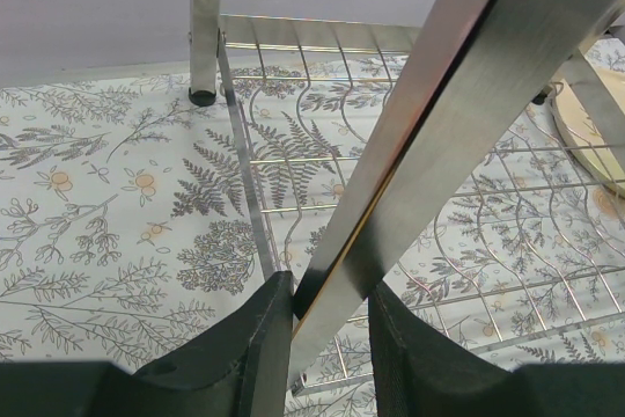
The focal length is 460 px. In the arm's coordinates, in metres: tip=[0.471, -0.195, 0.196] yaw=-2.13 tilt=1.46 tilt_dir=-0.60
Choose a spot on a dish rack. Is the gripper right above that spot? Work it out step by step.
Dish rack: at (494, 295)
Where the gripper would land: (255, 399)
Offset right in the picture ≈ 0.190 m
Offset up in the picture ≈ 0.093 m
Picture right, in the arm's axes = (cos(yaw), sin(yaw)) = (cos(-2.13), sin(-2.13)) = (-0.531, -0.848)
Picture up, in the arm's axes = (-sin(yaw), cos(yaw)) = (0.848, -0.531)
Move = offset right * picture right + offset up * picture up = 0.190 * (-0.531, -0.848) + 0.093 * (0.848, -0.531) = (-0.022, -0.211) m
Goal = tip + move = (0.471, -0.195) + (-0.022, -0.211) = (0.449, -0.406) m
Length of the move = sqrt((-0.022)^2 + (-0.211)^2) = 0.212 m
Lined up (within 0.02 m)? 0.212 >= 0.02, so no
